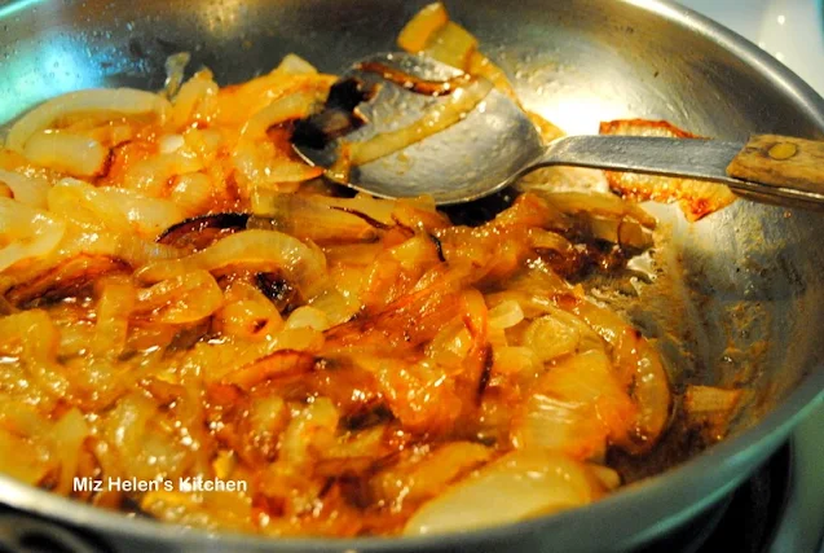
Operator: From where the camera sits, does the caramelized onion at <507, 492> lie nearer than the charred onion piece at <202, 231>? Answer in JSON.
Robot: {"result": true}
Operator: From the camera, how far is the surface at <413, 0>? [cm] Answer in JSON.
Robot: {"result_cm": 48.0}
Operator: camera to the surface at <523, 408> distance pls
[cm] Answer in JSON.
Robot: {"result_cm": 33.6}
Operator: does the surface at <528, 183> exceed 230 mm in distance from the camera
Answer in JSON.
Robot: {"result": true}
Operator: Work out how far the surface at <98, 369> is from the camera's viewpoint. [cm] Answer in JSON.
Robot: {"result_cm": 34.5}
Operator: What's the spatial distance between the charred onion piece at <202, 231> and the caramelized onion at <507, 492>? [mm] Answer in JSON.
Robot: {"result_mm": 143}
